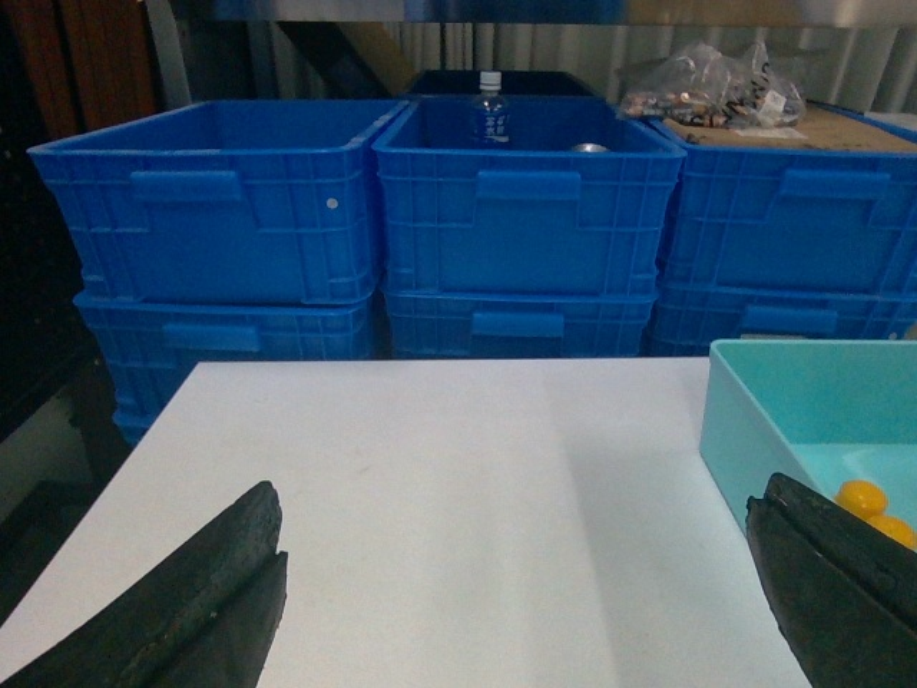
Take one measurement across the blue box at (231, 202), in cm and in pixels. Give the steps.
True size ≈ 31.3 cm
Endpoints: (58, 202), (378, 202)
Apparent size = 378 - 58 = 320 px
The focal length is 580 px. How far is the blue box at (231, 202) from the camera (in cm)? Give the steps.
Depth = focal length × true size / apparent size = 580 × 31.3 / 320 = 56.7 cm
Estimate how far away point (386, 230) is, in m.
0.626
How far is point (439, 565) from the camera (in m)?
0.392
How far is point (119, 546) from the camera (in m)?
0.408
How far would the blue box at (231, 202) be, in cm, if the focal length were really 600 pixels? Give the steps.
Depth = focal length × true size / apparent size = 600 × 31.3 / 320 = 58.7 cm
